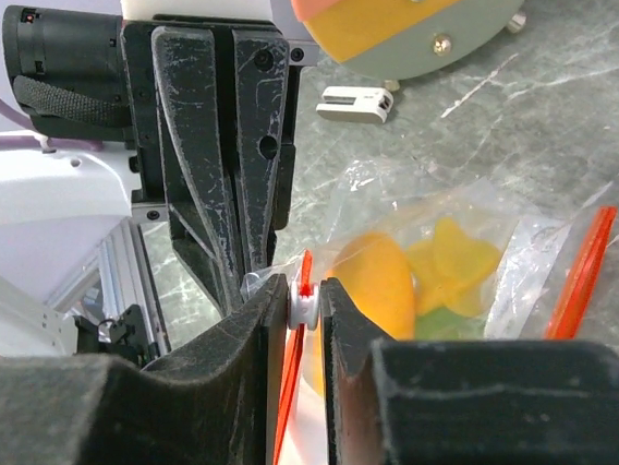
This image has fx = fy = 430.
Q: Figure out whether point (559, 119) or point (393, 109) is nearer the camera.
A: It looks like point (559, 119) is nearer.
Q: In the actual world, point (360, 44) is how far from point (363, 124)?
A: About 0.123 m, straight-line.
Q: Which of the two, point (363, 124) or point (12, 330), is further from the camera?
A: The farther one is point (363, 124).
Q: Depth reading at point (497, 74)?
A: Estimated at 0.477 m.
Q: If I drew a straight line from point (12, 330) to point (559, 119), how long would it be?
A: It's about 0.587 m.
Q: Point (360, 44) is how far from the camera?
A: 0.458 m.
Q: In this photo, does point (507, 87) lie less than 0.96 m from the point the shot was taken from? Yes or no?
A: Yes
